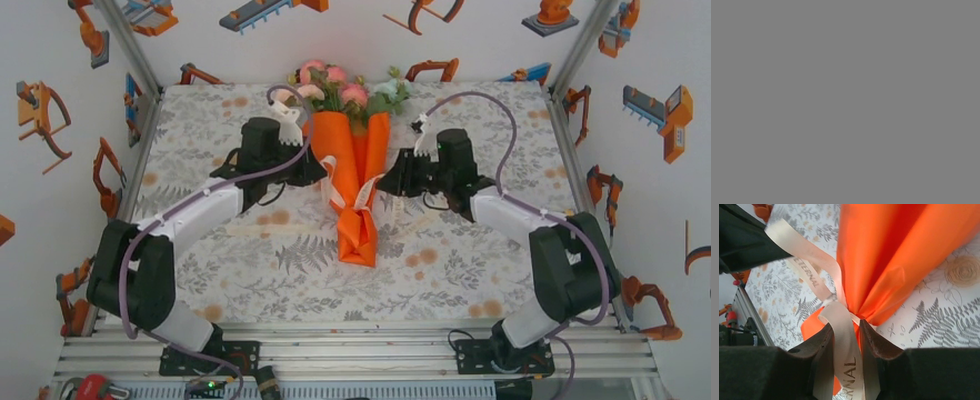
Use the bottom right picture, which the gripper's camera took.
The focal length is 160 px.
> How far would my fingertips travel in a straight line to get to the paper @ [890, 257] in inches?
4.1 in.
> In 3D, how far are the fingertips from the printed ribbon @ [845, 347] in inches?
1.0 in.
